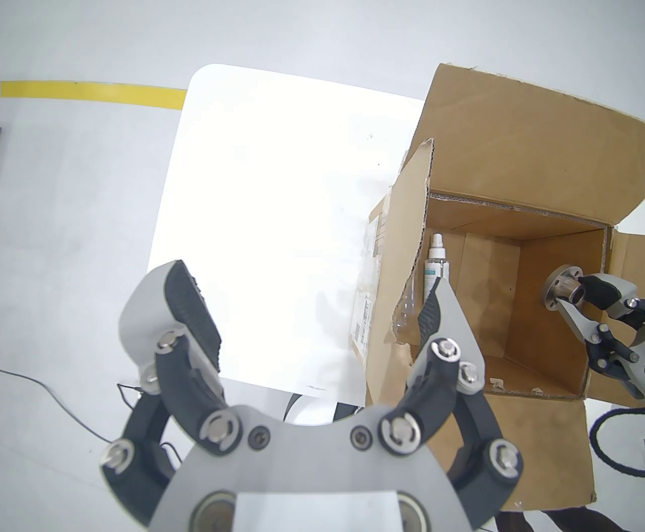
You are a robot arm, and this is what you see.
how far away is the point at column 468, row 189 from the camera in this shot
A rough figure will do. roughly 28 centimetres
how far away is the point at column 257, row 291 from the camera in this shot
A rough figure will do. roughly 45 centimetres
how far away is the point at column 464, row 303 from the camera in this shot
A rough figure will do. roughly 44 centimetres
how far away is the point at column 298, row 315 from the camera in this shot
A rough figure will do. roughly 45 centimetres
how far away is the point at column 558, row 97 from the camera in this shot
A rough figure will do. roughly 20 centimetres
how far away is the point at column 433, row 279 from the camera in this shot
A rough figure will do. roughly 40 centimetres
